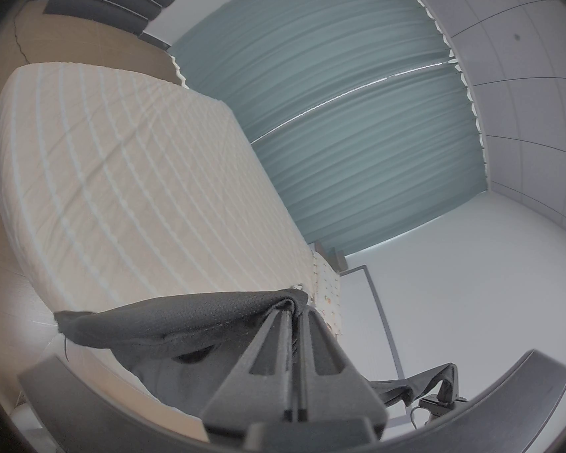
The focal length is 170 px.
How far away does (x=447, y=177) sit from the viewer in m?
1.421

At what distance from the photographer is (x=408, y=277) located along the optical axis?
1.317 meters

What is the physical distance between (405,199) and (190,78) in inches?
108.77

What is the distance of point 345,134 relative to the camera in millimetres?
1460

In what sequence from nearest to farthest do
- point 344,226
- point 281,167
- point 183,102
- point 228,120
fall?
point 183,102 < point 228,120 < point 281,167 < point 344,226

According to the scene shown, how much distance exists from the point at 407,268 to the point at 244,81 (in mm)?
2438

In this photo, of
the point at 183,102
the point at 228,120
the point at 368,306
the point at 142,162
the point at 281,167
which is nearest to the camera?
the point at 142,162

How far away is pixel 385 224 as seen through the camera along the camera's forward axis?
181.4cm

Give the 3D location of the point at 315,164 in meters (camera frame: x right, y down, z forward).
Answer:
(0.321, -0.623, 1.643)

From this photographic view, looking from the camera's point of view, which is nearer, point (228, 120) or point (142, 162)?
point (142, 162)

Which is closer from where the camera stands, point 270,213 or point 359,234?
point 270,213

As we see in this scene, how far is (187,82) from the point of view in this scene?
4.549 feet

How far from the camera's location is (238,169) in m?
0.961

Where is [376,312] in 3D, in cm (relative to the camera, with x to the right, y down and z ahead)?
(76.0, 71.7, 121.4)

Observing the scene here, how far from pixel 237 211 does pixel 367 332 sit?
127.9 centimetres

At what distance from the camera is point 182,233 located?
1.537 ft

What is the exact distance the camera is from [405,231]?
1787 mm

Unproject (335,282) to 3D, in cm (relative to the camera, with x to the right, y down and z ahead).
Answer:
(51.6, 55.3, 161.2)

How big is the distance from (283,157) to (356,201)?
2.999 feet

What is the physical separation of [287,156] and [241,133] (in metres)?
0.566

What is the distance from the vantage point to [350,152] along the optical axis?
60.24 inches

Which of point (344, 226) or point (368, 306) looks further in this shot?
point (344, 226)

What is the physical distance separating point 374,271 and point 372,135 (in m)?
1.372
